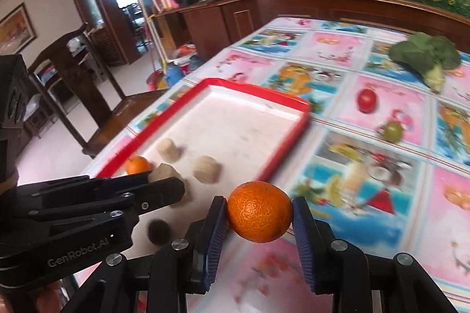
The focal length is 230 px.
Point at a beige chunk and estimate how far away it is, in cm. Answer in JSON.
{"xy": [206, 169], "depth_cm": 23.5}
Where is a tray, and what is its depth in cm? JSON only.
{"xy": [247, 126], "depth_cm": 29.8}
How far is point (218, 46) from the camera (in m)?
1.498
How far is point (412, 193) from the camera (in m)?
0.186
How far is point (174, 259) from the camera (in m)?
0.068
